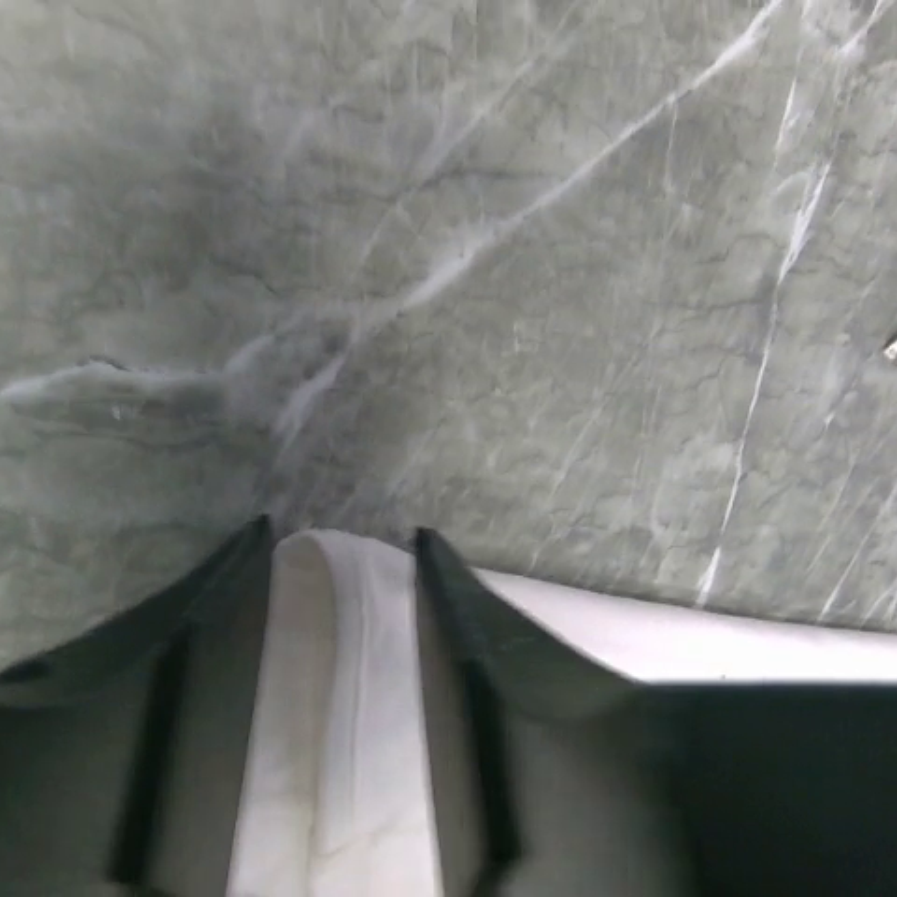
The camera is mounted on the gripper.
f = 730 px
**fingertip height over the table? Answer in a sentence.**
The fingertips are 1.7cm off the table.

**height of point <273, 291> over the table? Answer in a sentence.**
Point <273, 291> is 0.0cm above the table.

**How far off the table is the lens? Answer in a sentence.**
The camera is 14.7cm above the table.

